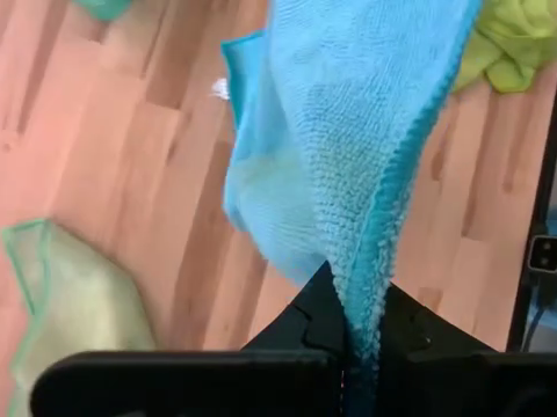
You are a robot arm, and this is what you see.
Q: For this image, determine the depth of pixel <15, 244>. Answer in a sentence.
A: The camera's distance to pixel <15, 244> comes out to 38.6 cm.
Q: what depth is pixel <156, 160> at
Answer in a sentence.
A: The depth of pixel <156, 160> is 40.8 cm.
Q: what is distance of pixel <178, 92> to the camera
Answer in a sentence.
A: The z-distance from the camera to pixel <178, 92> is 41.4 cm.
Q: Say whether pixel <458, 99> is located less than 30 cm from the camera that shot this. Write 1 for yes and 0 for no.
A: 0
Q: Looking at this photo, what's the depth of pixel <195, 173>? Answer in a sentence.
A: From the lens, pixel <195, 173> is about 41.1 cm away.
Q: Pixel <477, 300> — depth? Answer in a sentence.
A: The range from the camera to pixel <477, 300> is 44.1 cm.
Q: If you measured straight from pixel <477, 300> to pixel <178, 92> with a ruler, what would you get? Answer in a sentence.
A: The distance from pixel <477, 300> to pixel <178, 92> is 42.7 cm.
